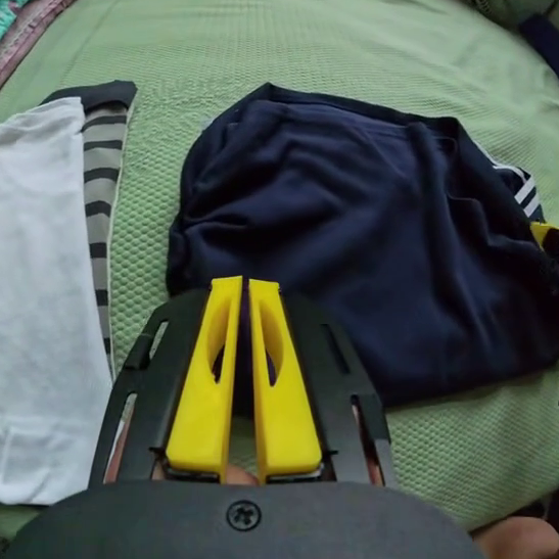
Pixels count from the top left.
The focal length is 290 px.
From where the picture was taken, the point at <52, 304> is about 190 mm away.
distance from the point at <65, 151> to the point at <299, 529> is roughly 340 mm
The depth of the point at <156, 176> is 258 mm.
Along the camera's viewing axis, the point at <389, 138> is 320 mm out.
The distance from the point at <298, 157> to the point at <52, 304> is 262 mm.
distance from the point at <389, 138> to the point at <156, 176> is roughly 274 mm
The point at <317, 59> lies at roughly 362 mm from the camera.
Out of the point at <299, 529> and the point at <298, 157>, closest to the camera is the point at <299, 529>.
